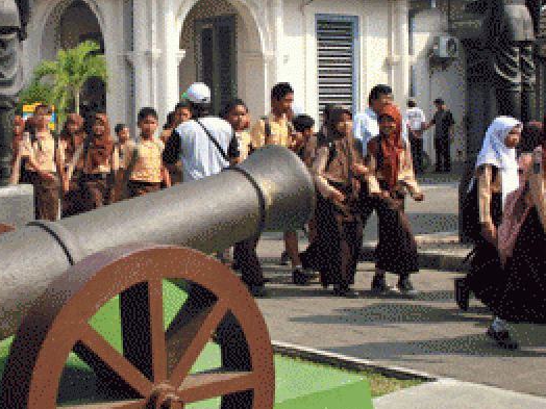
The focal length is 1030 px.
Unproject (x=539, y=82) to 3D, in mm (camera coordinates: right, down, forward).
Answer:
(6881, -3175, 27354)

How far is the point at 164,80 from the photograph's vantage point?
18.3 m

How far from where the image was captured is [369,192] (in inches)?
351

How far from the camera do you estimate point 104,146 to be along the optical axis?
11410mm

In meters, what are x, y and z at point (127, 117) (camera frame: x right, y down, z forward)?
(-2.65, -1.60, 18.60)

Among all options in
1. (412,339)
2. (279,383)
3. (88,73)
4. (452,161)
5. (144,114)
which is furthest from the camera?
(452,161)

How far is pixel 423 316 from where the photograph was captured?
26.7 ft

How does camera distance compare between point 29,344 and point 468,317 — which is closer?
point 29,344

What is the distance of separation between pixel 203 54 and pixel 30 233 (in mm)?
18209

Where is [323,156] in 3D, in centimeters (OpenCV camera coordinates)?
(44, -42, 910)

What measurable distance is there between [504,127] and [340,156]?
6.32 feet

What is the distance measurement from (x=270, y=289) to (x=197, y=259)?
6.33 meters

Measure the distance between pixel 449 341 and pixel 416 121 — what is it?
14373 millimetres

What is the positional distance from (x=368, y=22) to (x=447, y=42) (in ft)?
9.90

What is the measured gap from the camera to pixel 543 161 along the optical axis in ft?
21.9

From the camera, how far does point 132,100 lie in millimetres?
18473

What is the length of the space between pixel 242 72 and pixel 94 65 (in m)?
3.48

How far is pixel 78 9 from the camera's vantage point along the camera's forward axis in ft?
73.2

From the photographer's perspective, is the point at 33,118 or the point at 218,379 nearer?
the point at 218,379

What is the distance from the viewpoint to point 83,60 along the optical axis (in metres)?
18.0

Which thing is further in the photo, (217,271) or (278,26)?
(278,26)

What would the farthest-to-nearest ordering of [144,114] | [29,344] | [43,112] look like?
[43,112], [144,114], [29,344]

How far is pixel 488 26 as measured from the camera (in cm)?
1070
